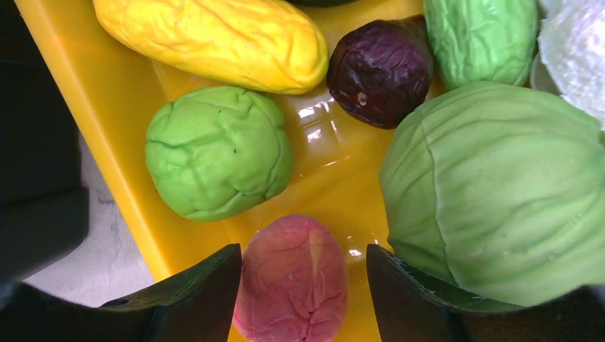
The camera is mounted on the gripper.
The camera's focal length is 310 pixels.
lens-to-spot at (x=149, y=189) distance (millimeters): 148
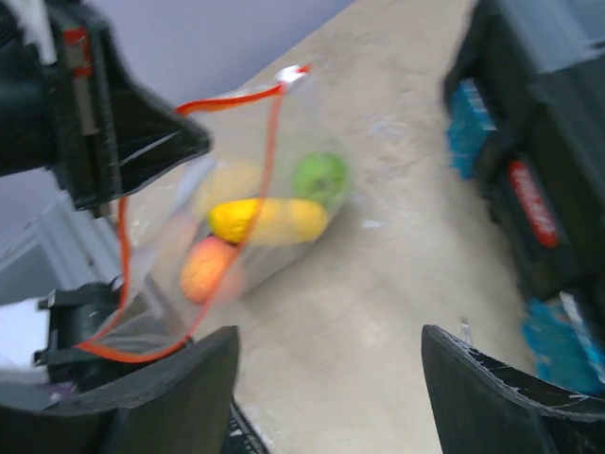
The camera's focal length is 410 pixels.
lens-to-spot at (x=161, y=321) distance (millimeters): 500
